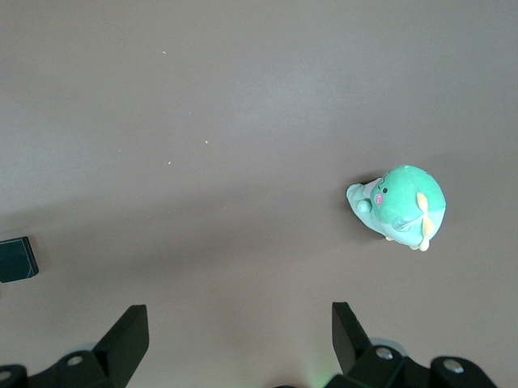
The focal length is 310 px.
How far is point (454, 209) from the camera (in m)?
0.631
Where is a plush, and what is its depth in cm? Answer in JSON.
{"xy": [401, 205], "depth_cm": 45.2}
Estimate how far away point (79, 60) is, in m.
0.569
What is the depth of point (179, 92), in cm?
58.2
